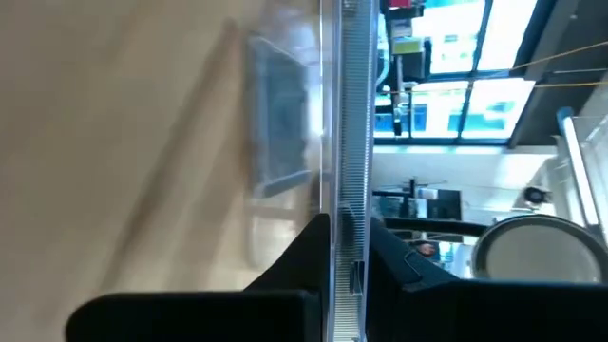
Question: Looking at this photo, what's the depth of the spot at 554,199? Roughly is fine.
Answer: The depth is 4.04 meters.

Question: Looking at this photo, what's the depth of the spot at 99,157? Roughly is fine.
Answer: The depth is 0.14 meters.

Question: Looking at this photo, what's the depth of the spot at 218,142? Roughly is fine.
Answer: The depth is 0.24 meters.

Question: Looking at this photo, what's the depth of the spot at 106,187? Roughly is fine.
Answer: The depth is 0.15 meters.

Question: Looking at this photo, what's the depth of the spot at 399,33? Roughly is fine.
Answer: The depth is 2.24 meters.

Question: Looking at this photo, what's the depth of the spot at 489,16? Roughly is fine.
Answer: The depth is 3.34 meters.

